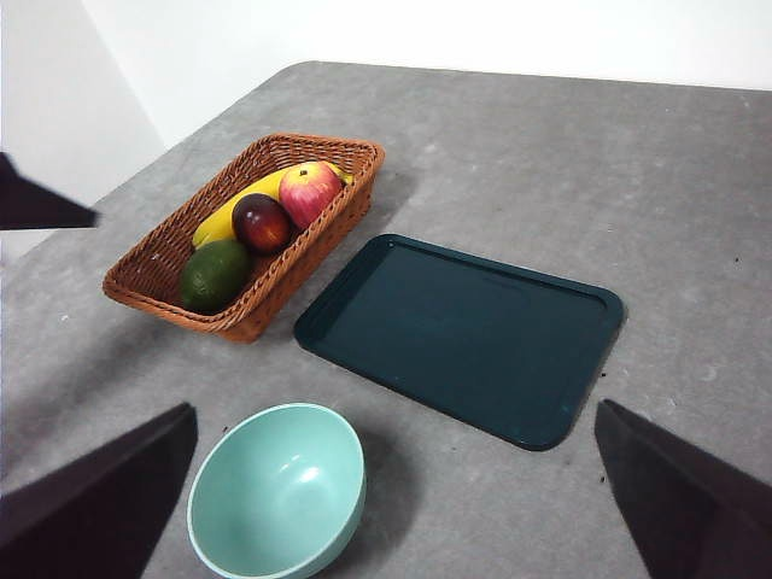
can u tell if the avocado @ (214, 275) is left or right of gripper -> Left
How far into the scene is the avocado @ (214, 275), counting from the camera? Use centimetres. A rough figure will do. -> 53 centimetres
